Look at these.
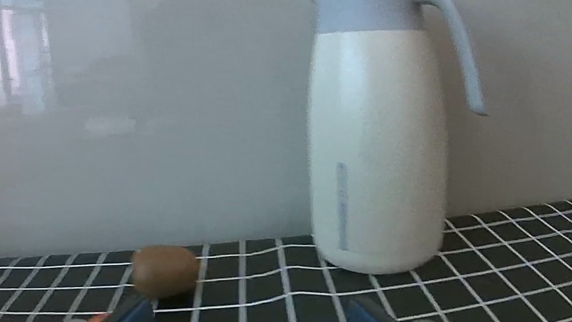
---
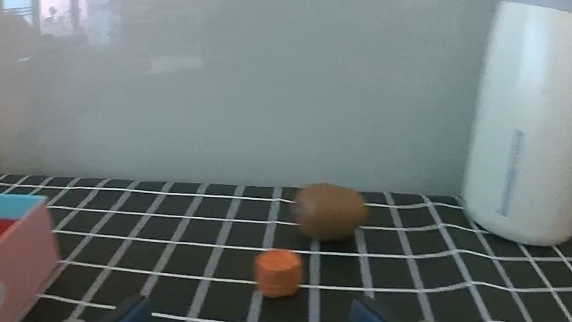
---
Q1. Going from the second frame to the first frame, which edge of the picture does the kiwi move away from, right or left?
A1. right

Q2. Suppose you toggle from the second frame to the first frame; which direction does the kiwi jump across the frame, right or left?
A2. left

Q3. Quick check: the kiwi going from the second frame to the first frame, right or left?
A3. left

